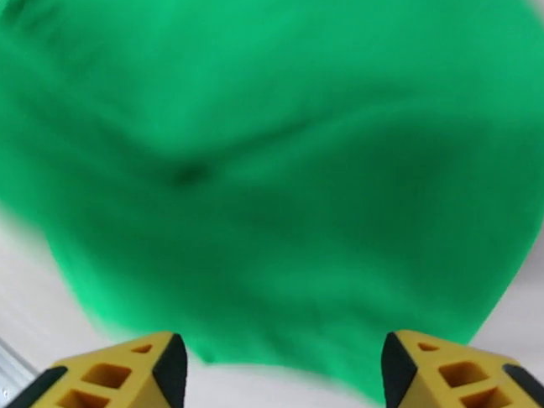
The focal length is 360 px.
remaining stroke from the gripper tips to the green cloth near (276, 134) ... 91 millimetres
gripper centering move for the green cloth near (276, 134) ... left 7 millimetres / up 29 millimetres
